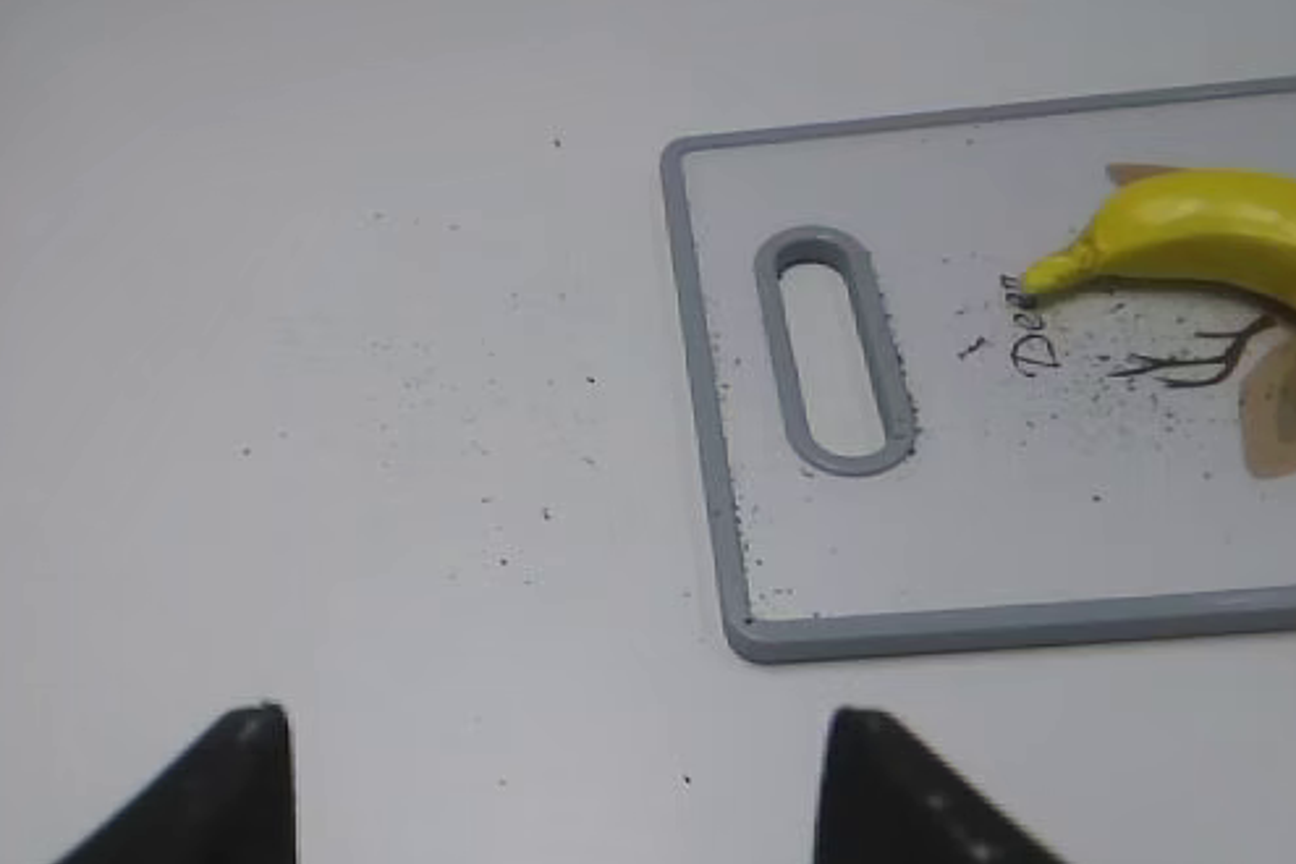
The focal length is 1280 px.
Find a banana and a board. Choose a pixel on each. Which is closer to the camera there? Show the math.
Banana: pixel (1218, 229), depth ≈ 41.0 cm
Board: pixel (915, 582), depth ≈ 37.1 cm
Comparison: 37.1 < 41.0
Answer: board
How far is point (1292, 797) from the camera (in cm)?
32.8
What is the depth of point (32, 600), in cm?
40.0
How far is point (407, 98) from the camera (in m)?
0.540
